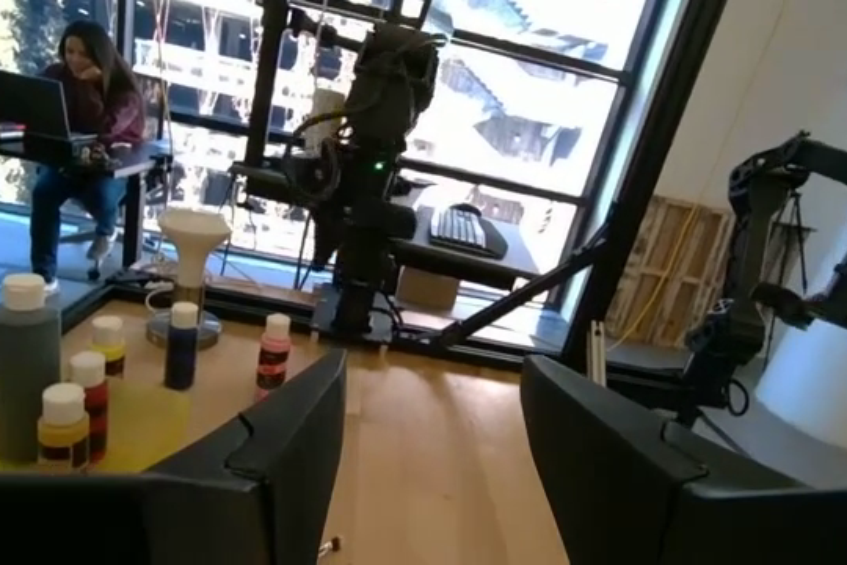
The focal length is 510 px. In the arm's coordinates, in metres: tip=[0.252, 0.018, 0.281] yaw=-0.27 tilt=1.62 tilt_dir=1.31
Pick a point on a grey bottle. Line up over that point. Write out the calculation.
Grey bottle: at (21, 320)
Spot straight below the gripper: below the picture
Offset right in the picture ≈ -0.267 m
Offset up in the picture ≈ 0.268 m
Picture right, in the arm's axes = (cos(yaw), sin(yaw)) = (cos(-0.27), sin(-0.27)) = (0.964, -0.267)
Picture up, in the arm's axes = (-sin(yaw), cos(yaw)) = (0.267, 0.964)
Move = offset right · picture right + offset up · picture up = -0.267 · (0.964, -0.267) + 0.268 · (0.267, 0.964) = (-0.186, 0.330) m
New position = tip + move = (0.252, 0.018) + (-0.186, 0.330) = (0.066, 0.348) m
Distance to move = √((-0.186)² + 0.330²) = 0.379 m
Lined up before the move (within 0.02 m)? 0.379 ≥ 0.02, so no
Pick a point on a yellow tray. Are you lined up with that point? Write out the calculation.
Yellow tray: at (149, 408)
Spot straight below the gripper: below the picture
Offset right in the picture ≈ -0.181 m
Offset up in the picture ≈ 0.317 m
Picture right, in the arm's axes = (cos(yaw), sin(yaw)) = (cos(-0.27), sin(-0.27)) = (0.964, -0.267)
Picture up, in the arm's axes = (-sin(yaw), cos(yaw)) = (0.267, 0.964)
Move = offset right · picture right + offset up · picture up = -0.181 · (0.964, -0.267) + 0.317 · (0.267, 0.964) = (-0.090, 0.354) m
New position = tip + move = (0.252, 0.018) + (-0.090, 0.354) = (0.162, 0.372) m
Distance to move = √((-0.090)² + 0.354²) = 0.365 m
Lined up (within 0.02 m)? 0.365 ≥ 0.02, so no
